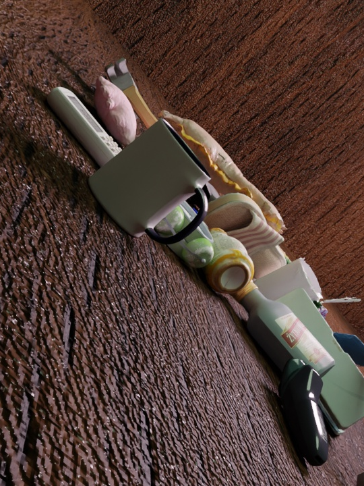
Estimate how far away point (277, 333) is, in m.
0.79
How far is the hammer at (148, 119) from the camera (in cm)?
97.5
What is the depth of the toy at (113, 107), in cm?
92.2
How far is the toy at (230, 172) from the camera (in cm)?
106.5
